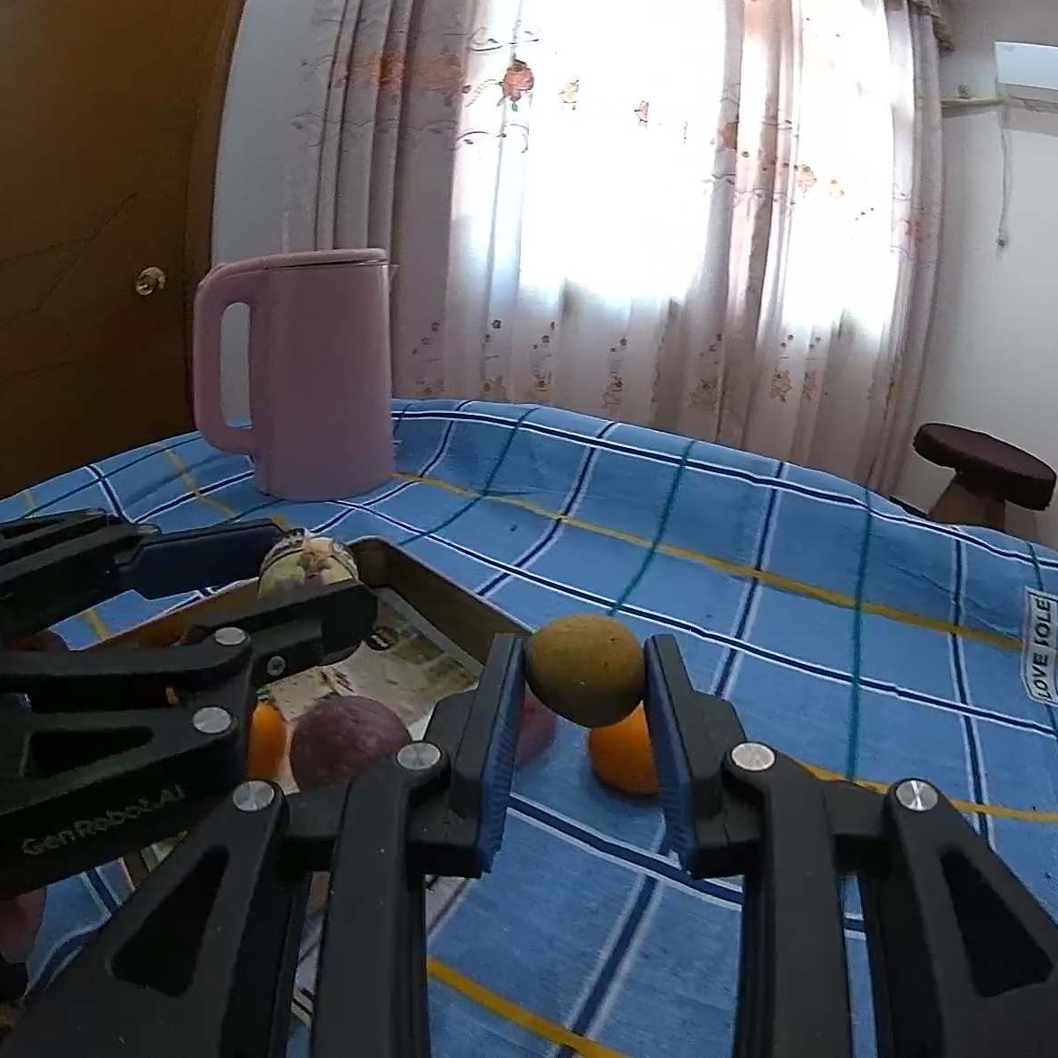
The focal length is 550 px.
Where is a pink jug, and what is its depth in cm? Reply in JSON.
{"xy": [319, 361], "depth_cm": 41.1}
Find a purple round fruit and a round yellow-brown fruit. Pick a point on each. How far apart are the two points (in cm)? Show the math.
Purple round fruit: at (339, 735), depth ≈ 17.2 cm
Round yellow-brown fruit: at (584, 661), depth ≈ 10.9 cm
Offset across the image ≈ 9.9 cm
Depth offset = 17.2 - 10.9 = 6.3 cm
Total distance = √(offset across the image² + depth offset²) = √(9.9² + 6.3²) = 11.7 cm
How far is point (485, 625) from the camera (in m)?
0.26
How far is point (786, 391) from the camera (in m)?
1.67
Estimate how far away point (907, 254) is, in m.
1.76
